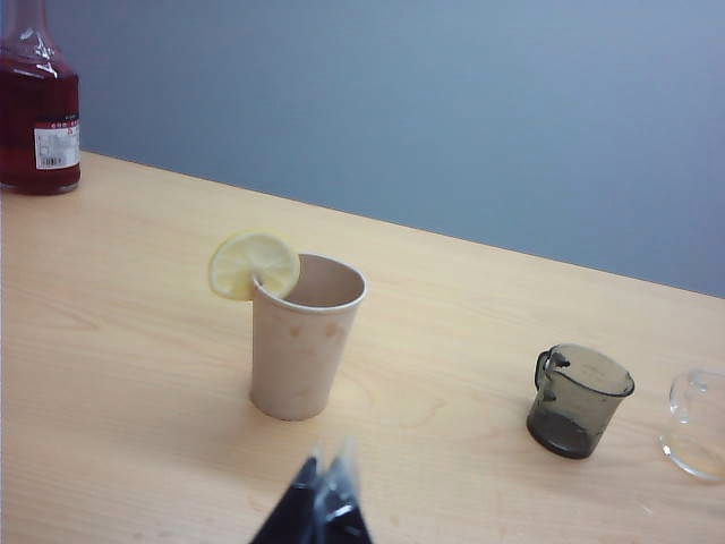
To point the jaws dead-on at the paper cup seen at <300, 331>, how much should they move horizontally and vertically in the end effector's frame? The in-plane displacement from the gripper axis to the paper cup seen at <300, 331> amounts to 3.4 centimeters to the left and 9.5 centimeters down.
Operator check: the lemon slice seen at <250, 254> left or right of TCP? Hmm, left.
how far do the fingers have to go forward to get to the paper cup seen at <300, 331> 18.1 centimeters ahead.
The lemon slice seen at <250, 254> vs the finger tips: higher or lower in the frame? In the frame, the lemon slice seen at <250, 254> appears higher than the finger tips.
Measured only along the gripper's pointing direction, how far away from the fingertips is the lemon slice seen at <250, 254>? 20.8 centimeters more.
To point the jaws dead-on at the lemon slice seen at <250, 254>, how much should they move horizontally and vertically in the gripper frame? Go 6.5 centimeters to the left and 5.9 centimeters down.
